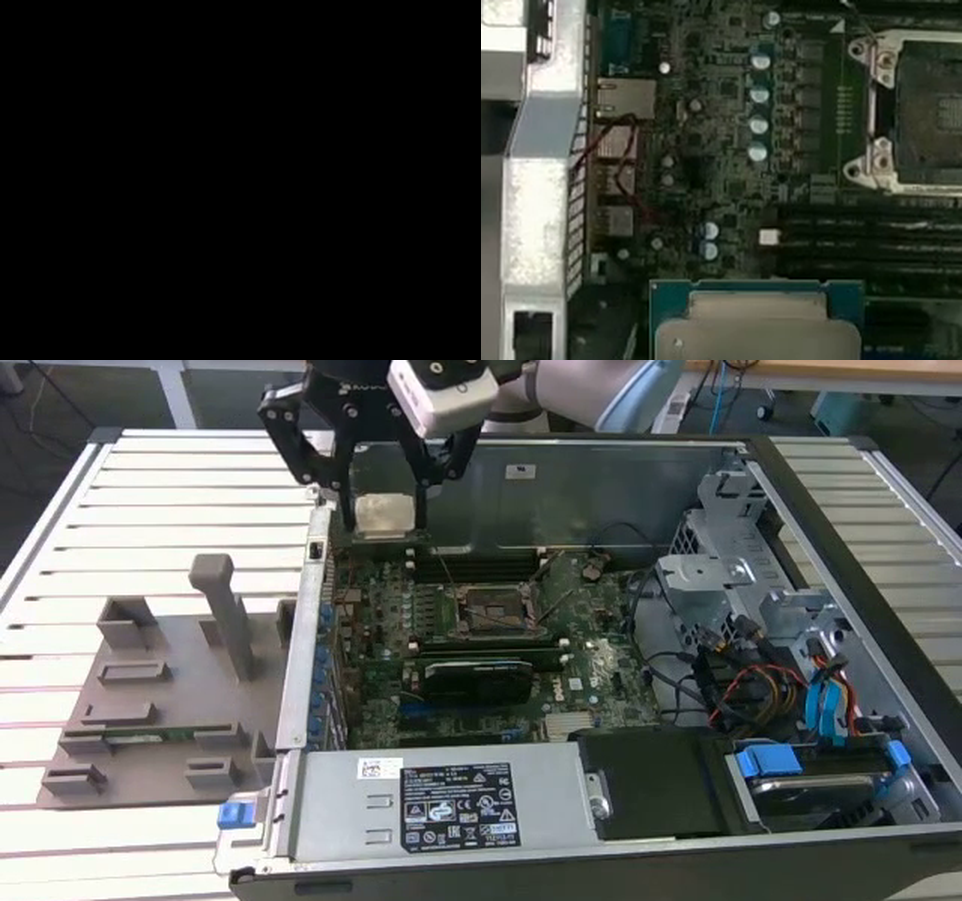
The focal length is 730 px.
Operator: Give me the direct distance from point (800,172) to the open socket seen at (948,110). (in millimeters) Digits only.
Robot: 74
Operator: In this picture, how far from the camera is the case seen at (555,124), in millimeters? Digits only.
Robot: 191
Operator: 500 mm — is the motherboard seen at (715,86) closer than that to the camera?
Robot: yes
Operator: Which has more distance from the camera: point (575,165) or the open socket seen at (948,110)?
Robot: open socket seen at (948,110)
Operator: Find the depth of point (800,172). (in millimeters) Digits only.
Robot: 337
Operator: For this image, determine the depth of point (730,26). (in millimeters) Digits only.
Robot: 332
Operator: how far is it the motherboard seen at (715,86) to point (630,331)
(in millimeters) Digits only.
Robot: 116
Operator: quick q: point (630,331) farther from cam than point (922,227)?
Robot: no
